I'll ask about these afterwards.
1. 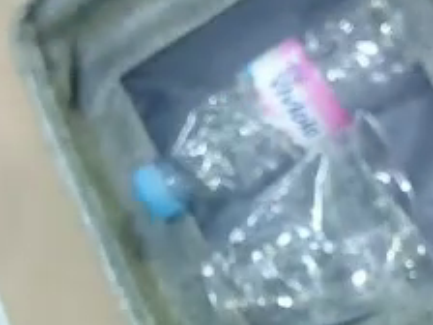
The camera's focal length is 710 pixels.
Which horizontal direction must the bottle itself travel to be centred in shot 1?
left
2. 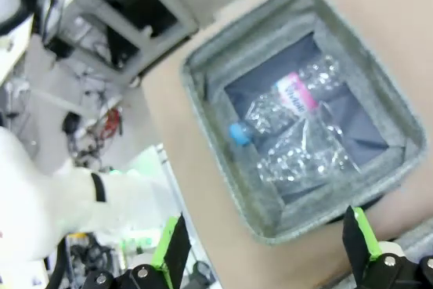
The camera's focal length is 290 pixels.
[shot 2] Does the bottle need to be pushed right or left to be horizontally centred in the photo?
left
